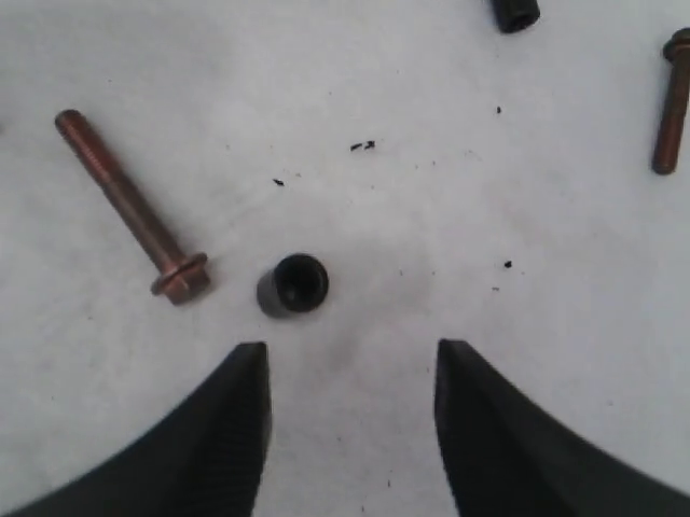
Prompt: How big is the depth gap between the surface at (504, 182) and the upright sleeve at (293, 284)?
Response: Roughly 5.4 cm.

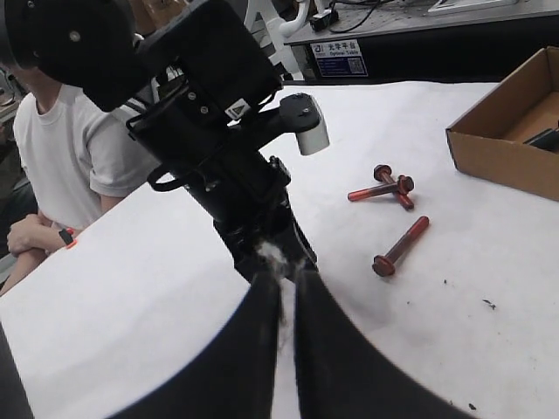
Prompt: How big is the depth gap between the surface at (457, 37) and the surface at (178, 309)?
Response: Roughly 13.4 cm.

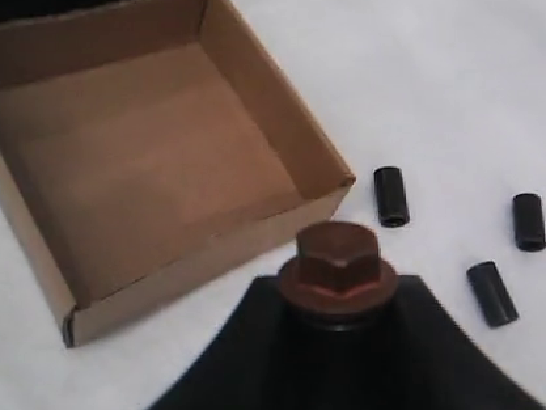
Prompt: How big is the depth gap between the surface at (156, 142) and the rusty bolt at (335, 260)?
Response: Roughly 29.4 cm.

